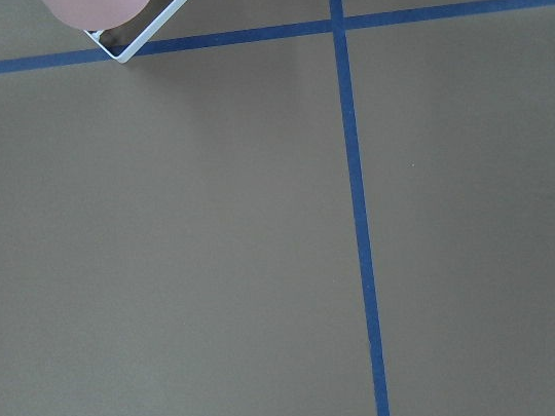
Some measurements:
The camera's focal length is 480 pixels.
The spot at (254,177) sits 37.6 cm from the camera.
The spot at (253,187) sits 37.6 cm from the camera.
From the lens, the spot at (434,297) is about 37.9 cm away.
Looking through the camera, the spot at (358,12) is about 36.6 cm away.
Seen from the camera, the spot at (431,130) lies at a depth of 37.0 cm.
Looking through the camera, the spot at (298,311) is about 38.2 cm away.
Seen from the camera, the spot at (352,356) lies at a depth of 38.3 cm.
